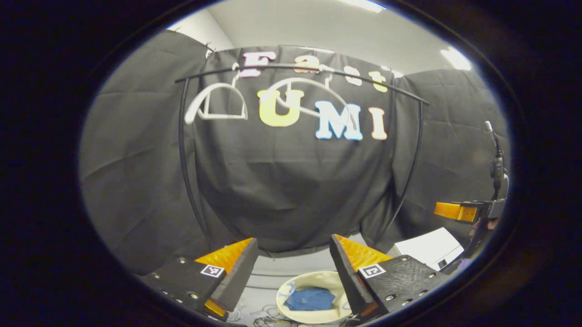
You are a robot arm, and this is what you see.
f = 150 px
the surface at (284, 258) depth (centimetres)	110.1
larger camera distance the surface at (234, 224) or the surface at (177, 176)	surface at (234, 224)
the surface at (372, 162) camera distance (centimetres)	108.2
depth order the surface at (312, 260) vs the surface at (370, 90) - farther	surface at (312, 260)
